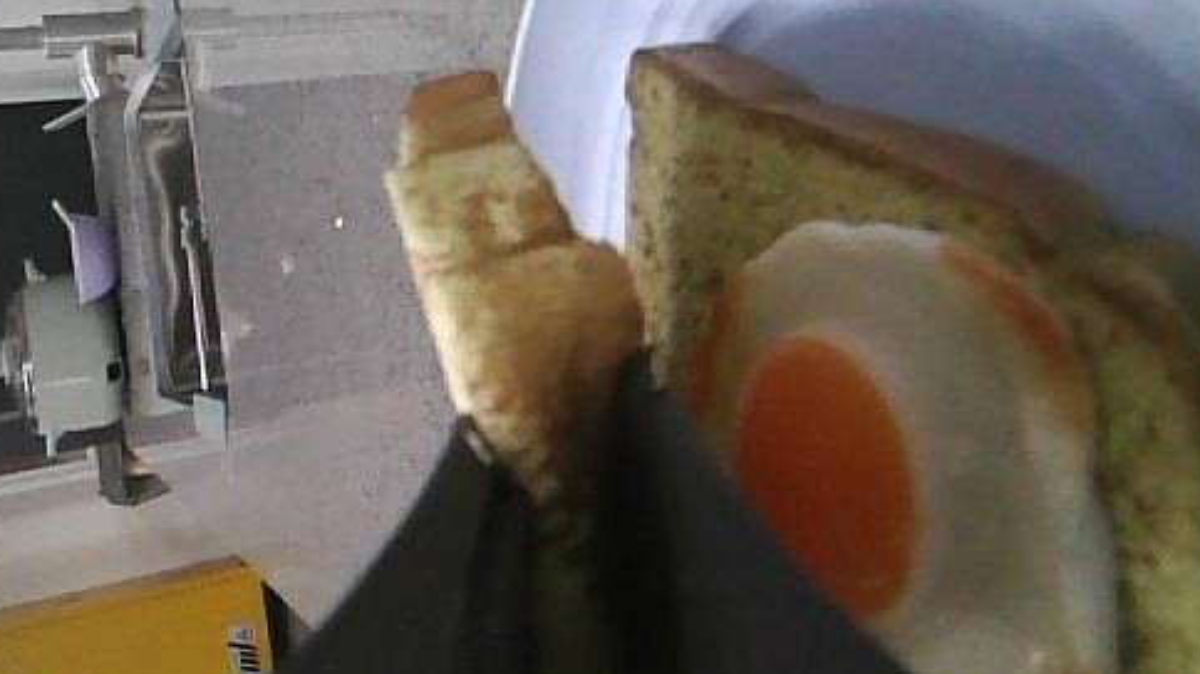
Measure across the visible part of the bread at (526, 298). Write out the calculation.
Real span ≈ 2.0 cm
Edge pixels: (432, 328), (627, 268)
Span in the image = √((627 − 432)² + (328 − 268)²) = 204 px
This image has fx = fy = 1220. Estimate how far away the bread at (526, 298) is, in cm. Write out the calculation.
Depth = focal length × real span ÷ span in the image = 1220 × 2.0 ÷ 204 = 12.0 cm
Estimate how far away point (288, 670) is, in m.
0.074
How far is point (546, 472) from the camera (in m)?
0.100
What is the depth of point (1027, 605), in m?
0.141
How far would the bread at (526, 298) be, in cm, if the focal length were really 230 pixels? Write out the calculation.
Depth = focal length × real span ÷ span in the image = 230 × 2.0 ÷ 204 = 2.3 cm
